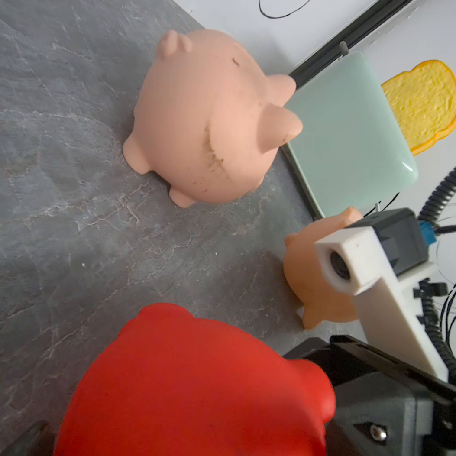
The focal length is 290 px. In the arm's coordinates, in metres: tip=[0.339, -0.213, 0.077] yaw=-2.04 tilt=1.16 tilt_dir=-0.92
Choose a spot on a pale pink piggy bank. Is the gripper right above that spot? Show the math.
Pale pink piggy bank: pixel (214, 123)
Going straight down, the gripper lands at: (187, 425)
Offset right in the picture ≈ 0.023 m
Offset up in the picture ≈ 0.160 m
Picture right, in the arm's axes = (cos(yaw), sin(yaw)) = (cos(-2.04), sin(-2.04)) = (-0.452, -0.892)
Picture up, in the arm's axes = (-sin(yaw), cos(yaw)) = (0.892, -0.452)
Move = offset right * picture right + offset up * picture up = 0.023 * (-0.452, -0.892) + 0.160 * (0.892, -0.452) = (0.132, -0.093) m
Target = tip + move = (0.339, -0.213) + (0.132, -0.093) = (0.471, -0.306) m
Length of the move = sqrt(0.132^2 + (-0.093)^2) = 0.161 m
Lined up (within 0.02 m)? 0.161 >= 0.02, so no
